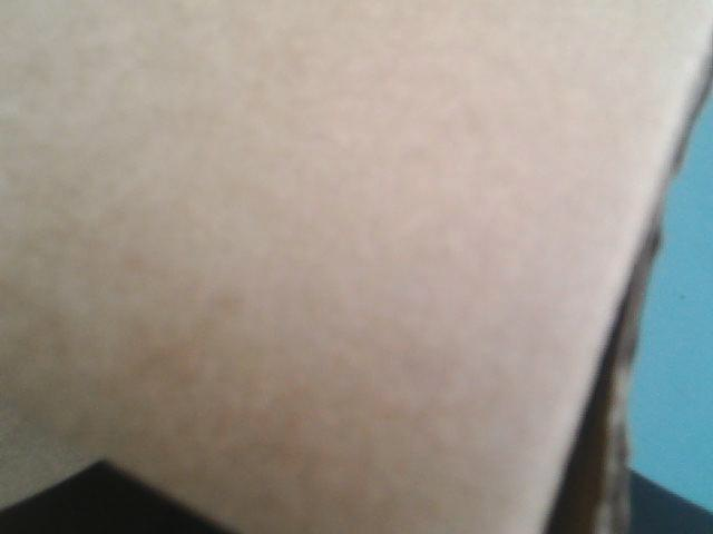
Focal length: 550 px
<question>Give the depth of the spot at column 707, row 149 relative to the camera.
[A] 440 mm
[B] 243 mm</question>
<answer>[B] 243 mm</answer>
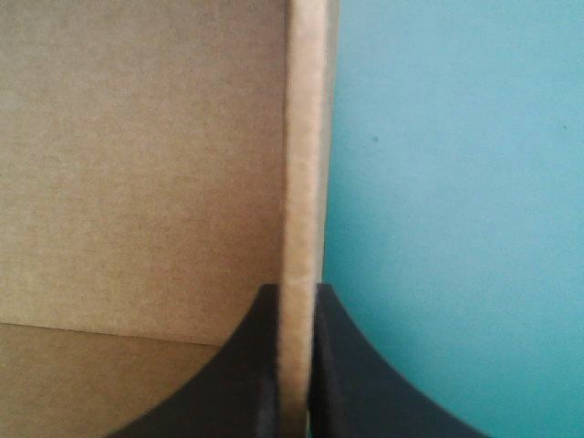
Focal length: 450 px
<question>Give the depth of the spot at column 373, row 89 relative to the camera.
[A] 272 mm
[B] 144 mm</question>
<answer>[A] 272 mm</answer>
